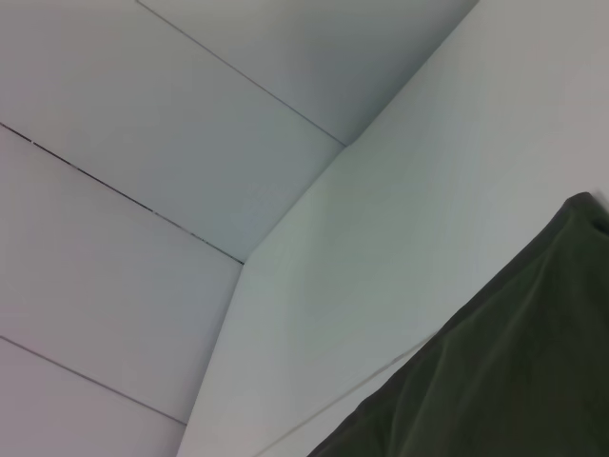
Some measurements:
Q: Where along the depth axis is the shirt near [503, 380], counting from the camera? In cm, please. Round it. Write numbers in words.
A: Thirty-seven centimetres
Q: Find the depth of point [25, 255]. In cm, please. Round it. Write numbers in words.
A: One hundred two centimetres
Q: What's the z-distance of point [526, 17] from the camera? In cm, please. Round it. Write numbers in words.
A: Sixty-eight centimetres
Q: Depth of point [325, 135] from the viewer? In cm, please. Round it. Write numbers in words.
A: One hundred seven centimetres
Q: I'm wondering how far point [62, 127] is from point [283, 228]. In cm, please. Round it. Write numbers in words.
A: Forty-five centimetres
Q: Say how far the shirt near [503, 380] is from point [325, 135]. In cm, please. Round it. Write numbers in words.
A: Seventy-six centimetres
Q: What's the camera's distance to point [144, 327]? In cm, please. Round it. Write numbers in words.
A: One hundred nine centimetres
